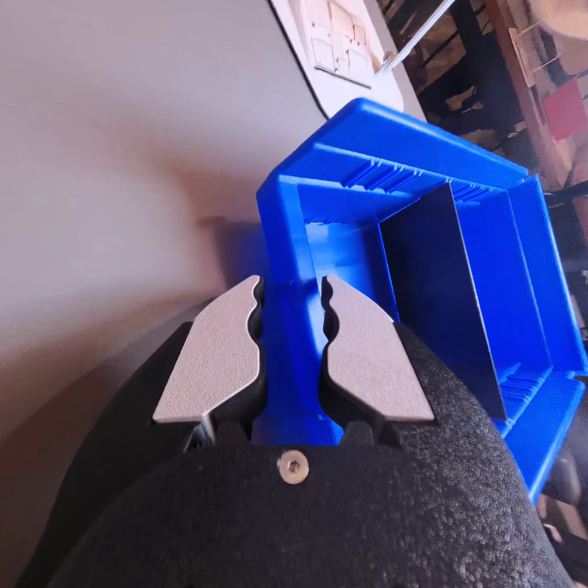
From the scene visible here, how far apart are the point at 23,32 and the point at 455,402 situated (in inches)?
9.96

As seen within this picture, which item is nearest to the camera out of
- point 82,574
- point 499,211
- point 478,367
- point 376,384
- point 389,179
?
point 82,574

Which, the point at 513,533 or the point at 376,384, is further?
the point at 376,384

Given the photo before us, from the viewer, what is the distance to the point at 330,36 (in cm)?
25.0

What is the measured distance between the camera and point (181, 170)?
16.2cm

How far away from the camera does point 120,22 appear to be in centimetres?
15.4

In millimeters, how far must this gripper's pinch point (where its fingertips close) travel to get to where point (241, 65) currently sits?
190

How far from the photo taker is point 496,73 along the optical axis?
1081 mm

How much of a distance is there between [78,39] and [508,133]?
1.564 metres

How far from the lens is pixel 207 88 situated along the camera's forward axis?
180 mm

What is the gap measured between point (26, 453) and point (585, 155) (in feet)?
7.444

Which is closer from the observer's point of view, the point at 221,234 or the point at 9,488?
the point at 9,488

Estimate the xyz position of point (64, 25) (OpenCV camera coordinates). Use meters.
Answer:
(-0.128, -0.150, 0.138)

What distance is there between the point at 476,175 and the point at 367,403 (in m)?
0.221

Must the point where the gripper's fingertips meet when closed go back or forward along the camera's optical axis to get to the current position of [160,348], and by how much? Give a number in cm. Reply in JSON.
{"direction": "back", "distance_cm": 6.2}

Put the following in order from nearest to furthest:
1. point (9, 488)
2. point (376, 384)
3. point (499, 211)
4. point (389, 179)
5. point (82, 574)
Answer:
point (82, 574) < point (376, 384) < point (9, 488) < point (389, 179) < point (499, 211)

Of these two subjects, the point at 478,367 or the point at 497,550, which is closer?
the point at 497,550

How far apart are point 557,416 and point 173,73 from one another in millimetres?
377

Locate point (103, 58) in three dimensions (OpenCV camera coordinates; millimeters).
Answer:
(-113, -140, 146)

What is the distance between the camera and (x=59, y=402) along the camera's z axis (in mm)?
116

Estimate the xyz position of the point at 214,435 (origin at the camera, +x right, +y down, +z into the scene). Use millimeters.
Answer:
(-21, 37, 65)

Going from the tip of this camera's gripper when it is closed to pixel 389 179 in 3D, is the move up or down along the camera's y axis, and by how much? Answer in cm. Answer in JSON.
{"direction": "up", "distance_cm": 6.5}

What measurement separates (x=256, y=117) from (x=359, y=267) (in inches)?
5.90

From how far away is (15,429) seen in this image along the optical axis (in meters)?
0.107

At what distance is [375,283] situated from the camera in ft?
0.733

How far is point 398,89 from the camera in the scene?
1.064 feet

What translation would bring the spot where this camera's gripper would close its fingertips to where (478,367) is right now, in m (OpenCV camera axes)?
(0.137, 0.063, 0.039)
